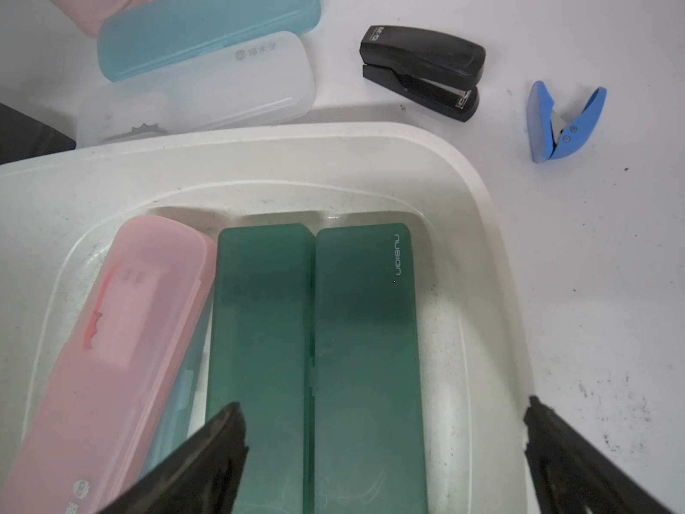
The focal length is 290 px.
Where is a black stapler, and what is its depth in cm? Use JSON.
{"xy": [427, 65], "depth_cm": 22.0}
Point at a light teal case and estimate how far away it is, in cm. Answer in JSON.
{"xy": [162, 33], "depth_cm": 28.3}
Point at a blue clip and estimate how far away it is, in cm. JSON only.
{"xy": [558, 138], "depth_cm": 21.8}
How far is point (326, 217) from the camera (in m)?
0.24
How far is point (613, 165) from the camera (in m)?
0.23
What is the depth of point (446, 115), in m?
0.25
